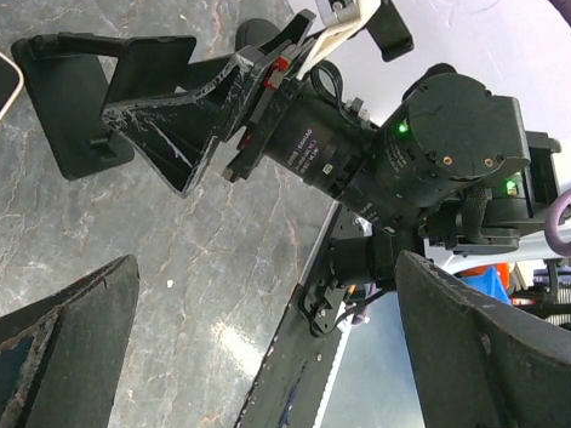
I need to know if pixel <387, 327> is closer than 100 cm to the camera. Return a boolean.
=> true
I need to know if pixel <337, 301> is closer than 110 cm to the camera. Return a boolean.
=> true
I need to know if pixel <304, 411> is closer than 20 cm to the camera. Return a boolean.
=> false
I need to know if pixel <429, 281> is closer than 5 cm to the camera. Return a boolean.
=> false
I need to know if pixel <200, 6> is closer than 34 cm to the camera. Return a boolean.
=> false
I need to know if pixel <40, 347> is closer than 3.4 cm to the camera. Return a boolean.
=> false
